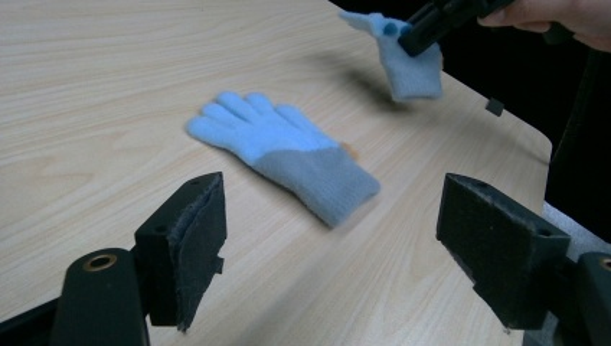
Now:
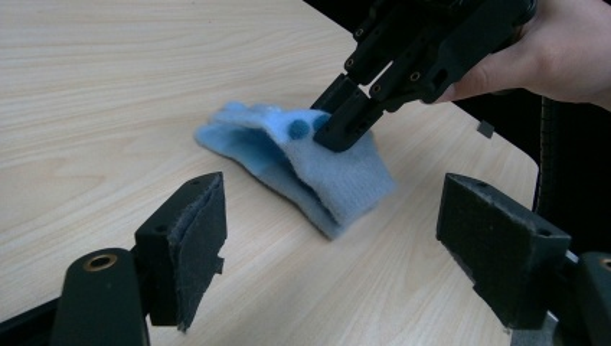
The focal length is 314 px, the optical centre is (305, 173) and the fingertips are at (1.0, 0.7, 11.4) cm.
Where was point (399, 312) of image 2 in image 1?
[405, 301]
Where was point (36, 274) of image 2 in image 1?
[23, 277]
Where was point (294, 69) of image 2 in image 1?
[291, 55]
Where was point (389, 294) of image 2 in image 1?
[394, 283]
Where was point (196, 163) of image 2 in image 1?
[188, 156]
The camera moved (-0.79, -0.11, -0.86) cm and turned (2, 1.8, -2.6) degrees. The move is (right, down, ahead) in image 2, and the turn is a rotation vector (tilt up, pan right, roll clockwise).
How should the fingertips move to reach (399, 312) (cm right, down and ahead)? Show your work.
Match in image 1: (405, 301)
Lens distortion: small
Corrected for the turn = (405, 301) rotated by (-2, -1.8, 2.6) degrees = (390, 317)
Shift in x = 390 - 399 = -9 px, too small to triangulate
Depth by eye ≈ 18.2 cm
Right of the camera = (x - centre x) * depth / focal length = (399 - 305) * 18.2 / 314 = 5.4 cm
Down from the camera = (y - centre y) * depth / focal length = (312 - 173) * 18.2 / 314 = 8.1 cm
From the fingertips = (right, down, depth) - fingertips = (5.4, 8.1, 18.2) - (1.0, 0.7, 11.4) = (4.4, 7.4, 6.8) cm
Is that point where the fingertips would close? no
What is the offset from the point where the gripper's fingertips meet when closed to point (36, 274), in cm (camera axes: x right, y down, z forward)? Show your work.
Match in image 1: (23, 277)
Lens distortion: small
Corrected for the turn = (23, 277) rotated by (-2, -1.8, 2.6) degrees = (-4, 279)
Shift in x = -4 - 36 = -40 px
Pixels from centre = -4 - 305 = -309 px
Depth = (focal length * move right - pixels from centre * move ahead) / shift = (314 * (-0.79) - (-309) * (-0.86)) / (-40) = (-248.06 - 265.74) / (-40) = -513.8 / (-40) = 12.8 cm
Right of the camera ≈ -11.1 cm
Down from the camera ≈ 4.2 cm
From the fingertips = (right, down, depth) - fingertips = (-11.1, 4.2, 12.8) - (1.0, 0.7, 11.4) = (-12.1, 3.5, 1.4) cm
Is that point where the fingertips would close? no
